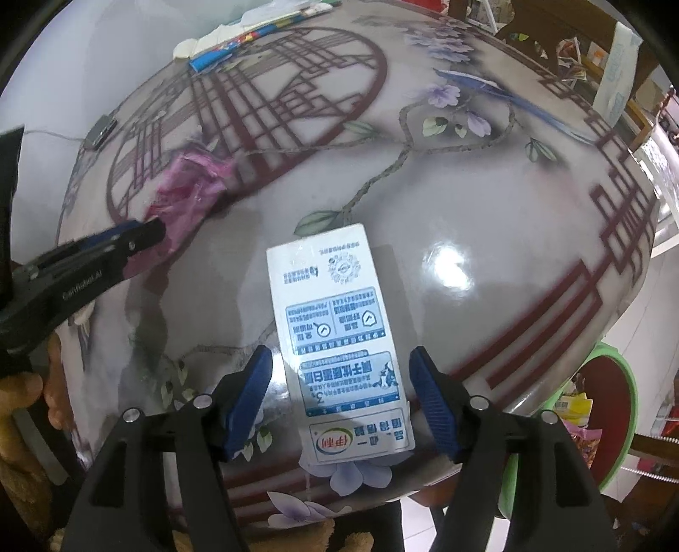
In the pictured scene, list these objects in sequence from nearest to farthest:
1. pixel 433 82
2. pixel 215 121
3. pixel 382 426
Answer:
pixel 382 426 → pixel 433 82 → pixel 215 121

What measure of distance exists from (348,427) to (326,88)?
285mm

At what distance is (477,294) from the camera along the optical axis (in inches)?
5.65

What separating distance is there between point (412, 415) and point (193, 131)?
0.345 metres

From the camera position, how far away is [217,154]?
8.15 inches

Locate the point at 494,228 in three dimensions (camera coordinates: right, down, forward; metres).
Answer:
(0.104, -0.039, 0.152)

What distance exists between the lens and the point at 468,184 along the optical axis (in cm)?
16.2

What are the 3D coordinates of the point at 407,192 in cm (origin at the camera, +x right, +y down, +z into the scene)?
(4.6, -6.4, 16.7)

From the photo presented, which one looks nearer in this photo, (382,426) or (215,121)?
(382,426)

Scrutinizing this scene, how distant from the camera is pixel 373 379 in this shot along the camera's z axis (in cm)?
10.4

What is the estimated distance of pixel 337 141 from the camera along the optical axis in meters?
0.187

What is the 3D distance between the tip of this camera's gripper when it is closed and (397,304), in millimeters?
46

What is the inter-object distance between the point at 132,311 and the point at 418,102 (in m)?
0.324

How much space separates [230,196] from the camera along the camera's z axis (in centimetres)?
18.9

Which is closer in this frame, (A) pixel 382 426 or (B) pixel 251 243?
(A) pixel 382 426

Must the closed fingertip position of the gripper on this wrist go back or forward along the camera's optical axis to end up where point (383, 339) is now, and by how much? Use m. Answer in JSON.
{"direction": "back", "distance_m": 0.021}

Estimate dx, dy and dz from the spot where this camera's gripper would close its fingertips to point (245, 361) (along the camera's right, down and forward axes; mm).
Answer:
(-62, 11, 25)

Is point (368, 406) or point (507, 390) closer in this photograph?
point (368, 406)

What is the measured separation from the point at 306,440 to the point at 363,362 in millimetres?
44

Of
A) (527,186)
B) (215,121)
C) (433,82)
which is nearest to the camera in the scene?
(527,186)

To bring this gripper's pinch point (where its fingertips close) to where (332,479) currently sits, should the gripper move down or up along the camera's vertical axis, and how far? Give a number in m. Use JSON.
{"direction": "down", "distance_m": 0.080}

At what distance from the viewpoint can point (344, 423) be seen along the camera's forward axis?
0.101 meters

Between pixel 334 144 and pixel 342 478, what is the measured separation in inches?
9.32

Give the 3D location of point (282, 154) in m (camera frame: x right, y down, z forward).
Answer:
(-0.047, -0.109, 0.192)

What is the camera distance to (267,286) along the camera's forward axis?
0.165 meters

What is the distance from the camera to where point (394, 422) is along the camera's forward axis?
9.9cm

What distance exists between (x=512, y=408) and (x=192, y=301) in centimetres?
22.9
